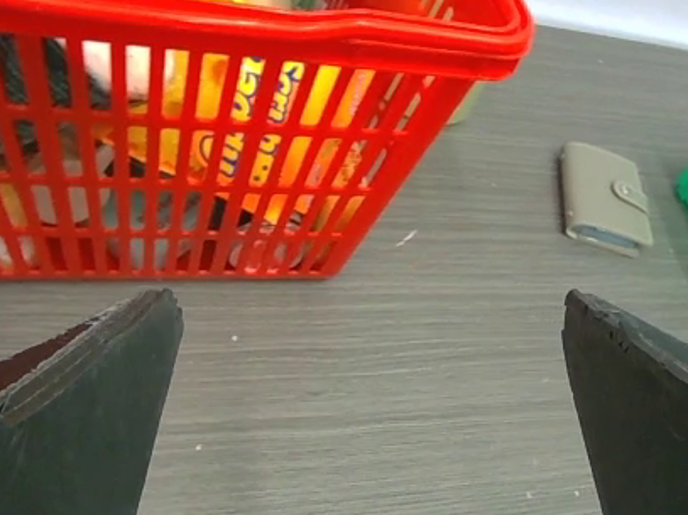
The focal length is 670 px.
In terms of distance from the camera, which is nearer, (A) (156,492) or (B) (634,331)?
(B) (634,331)

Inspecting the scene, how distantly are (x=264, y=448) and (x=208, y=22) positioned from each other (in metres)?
0.248

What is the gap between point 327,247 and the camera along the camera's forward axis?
1.411 ft

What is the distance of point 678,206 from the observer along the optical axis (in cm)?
61.2

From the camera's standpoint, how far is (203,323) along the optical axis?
1.397 feet

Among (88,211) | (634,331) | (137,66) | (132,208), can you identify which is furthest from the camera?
(132,208)

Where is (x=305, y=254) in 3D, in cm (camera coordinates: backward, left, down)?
(-43.2, 2.5, -0.3)

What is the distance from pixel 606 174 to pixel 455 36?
1.260 ft

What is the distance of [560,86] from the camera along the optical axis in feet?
2.228

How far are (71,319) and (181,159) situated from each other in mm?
147

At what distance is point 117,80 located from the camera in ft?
0.863

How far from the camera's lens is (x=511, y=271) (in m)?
0.514

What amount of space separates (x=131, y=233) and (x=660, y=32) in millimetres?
752

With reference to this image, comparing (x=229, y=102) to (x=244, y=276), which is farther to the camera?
(x=244, y=276)

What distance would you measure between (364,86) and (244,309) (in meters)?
0.193

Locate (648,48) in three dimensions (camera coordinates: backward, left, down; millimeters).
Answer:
(-777, -373, -257)

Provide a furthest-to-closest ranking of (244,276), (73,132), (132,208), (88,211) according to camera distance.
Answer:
(244,276) > (132,208) > (88,211) > (73,132)

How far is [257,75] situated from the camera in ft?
0.941

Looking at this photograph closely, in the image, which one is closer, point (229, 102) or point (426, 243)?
point (229, 102)

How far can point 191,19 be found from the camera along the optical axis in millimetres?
232

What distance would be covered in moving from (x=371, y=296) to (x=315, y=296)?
4.0 centimetres

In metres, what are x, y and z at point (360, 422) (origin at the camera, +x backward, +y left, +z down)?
(-0.413, -0.011, 0.101)

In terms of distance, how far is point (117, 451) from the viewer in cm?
11.9
